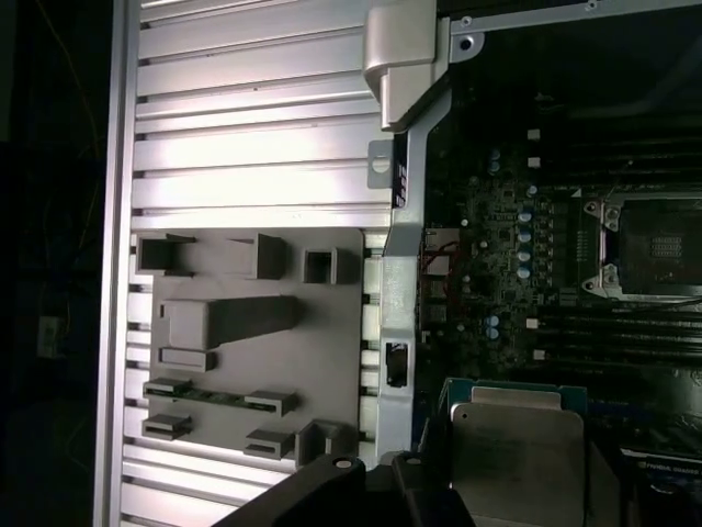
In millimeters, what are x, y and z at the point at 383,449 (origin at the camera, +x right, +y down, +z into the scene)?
(15, 75, 183)

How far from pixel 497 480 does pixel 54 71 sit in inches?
83.12

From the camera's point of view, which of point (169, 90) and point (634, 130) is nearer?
point (634, 130)

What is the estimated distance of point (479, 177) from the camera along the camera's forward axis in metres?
0.305

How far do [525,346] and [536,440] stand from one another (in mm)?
153

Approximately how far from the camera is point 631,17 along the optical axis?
0.165 meters

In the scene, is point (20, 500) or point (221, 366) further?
point (20, 500)

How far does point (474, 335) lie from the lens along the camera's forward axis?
0.302 meters

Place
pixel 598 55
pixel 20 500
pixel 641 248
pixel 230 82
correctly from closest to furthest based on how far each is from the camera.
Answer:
pixel 598 55
pixel 641 248
pixel 230 82
pixel 20 500

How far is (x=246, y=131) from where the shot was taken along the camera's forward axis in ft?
1.248

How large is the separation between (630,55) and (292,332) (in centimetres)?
27.6

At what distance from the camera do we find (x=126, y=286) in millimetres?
397

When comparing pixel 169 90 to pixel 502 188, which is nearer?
pixel 502 188

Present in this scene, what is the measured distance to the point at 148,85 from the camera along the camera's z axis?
41.0cm

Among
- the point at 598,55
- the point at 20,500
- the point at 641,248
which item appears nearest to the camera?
the point at 598,55

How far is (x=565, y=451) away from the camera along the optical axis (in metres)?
0.147

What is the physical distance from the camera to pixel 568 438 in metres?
0.148

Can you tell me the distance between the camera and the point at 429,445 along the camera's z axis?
148 millimetres

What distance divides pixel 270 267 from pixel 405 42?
0.201m

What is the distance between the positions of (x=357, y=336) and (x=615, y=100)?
23.2 cm

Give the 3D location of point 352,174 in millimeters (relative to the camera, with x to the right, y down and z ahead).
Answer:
(3, -78, 348)

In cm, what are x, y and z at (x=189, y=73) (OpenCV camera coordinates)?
(-14.8, -18.4, 39.9)

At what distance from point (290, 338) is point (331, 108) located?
0.191 metres
